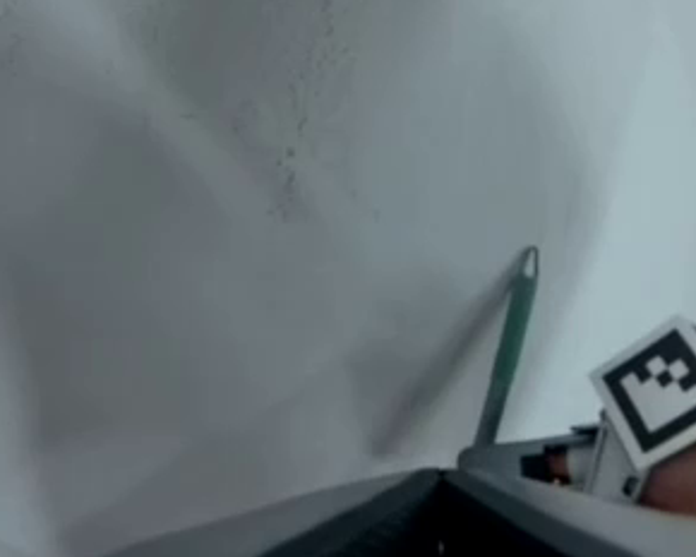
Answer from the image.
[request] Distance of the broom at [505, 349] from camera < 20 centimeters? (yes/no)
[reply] no
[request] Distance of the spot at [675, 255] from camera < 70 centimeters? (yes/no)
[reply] yes
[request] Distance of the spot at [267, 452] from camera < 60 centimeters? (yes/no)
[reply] yes
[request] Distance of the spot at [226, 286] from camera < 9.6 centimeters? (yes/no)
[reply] no
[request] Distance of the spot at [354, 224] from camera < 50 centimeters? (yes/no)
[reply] yes
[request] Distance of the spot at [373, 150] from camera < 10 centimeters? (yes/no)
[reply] no
